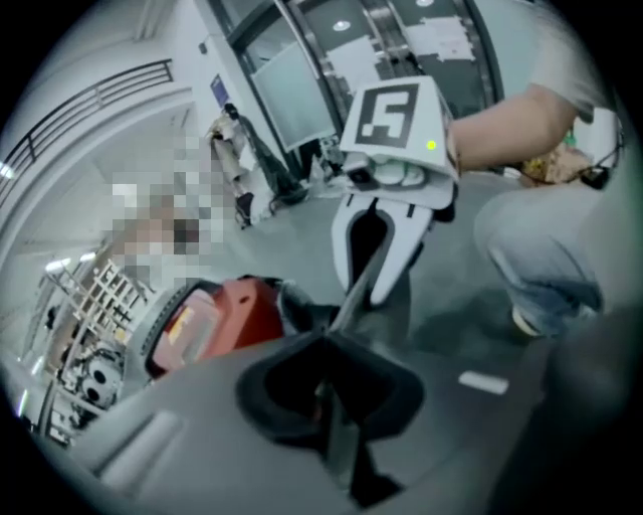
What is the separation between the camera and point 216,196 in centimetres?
230.8

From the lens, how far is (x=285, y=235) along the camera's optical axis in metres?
1.202

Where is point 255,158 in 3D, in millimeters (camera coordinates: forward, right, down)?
(1450, -755, -1129)

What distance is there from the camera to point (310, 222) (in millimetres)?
1206

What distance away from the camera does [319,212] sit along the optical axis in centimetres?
129.5

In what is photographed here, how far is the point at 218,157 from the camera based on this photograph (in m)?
1.541

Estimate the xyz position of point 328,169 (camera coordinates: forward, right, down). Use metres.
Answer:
(1.607, 0.065, -1.029)

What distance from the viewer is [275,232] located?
132.5 cm

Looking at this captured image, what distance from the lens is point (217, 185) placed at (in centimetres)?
219.9

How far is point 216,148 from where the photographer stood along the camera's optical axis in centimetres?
146.9

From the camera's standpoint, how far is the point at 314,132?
5.350 feet
